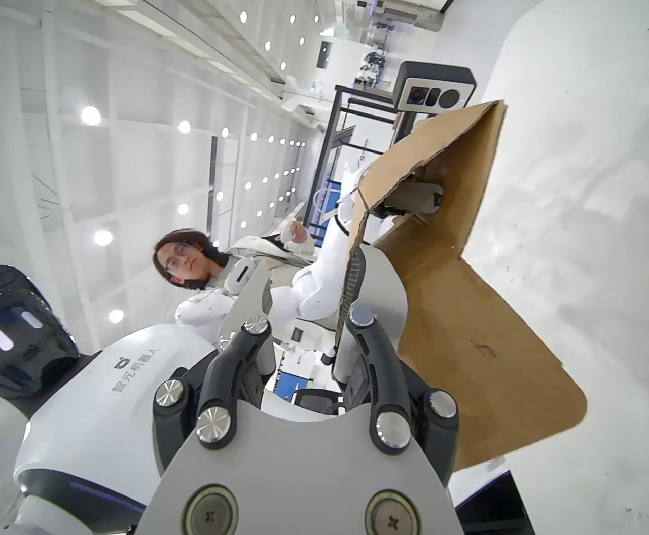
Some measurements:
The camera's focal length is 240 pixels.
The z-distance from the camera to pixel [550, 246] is 0.273 metres.
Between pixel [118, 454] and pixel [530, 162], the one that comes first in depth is pixel [118, 454].
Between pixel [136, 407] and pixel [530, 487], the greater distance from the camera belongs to pixel [136, 407].
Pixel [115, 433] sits 0.285 metres from the camera.
